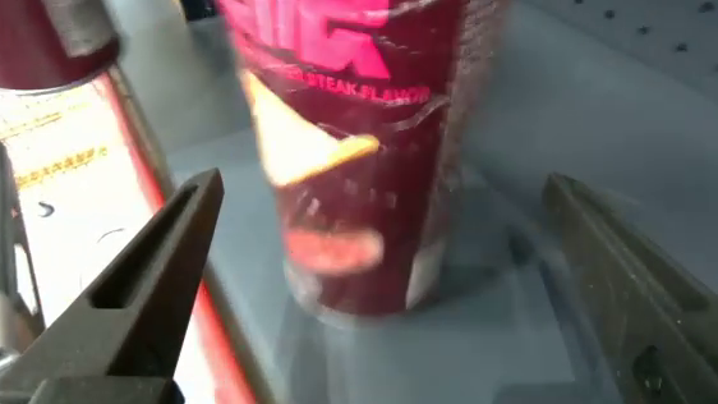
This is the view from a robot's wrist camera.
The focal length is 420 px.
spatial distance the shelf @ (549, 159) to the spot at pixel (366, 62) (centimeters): 18.8
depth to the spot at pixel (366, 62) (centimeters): 8.1
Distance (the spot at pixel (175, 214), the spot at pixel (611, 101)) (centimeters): 27.8
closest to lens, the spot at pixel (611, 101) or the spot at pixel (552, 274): spot at pixel (552, 274)
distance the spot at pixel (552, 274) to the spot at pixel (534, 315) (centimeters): 2.4
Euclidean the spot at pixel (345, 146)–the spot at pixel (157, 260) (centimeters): 4.8
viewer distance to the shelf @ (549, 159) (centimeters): 23.6
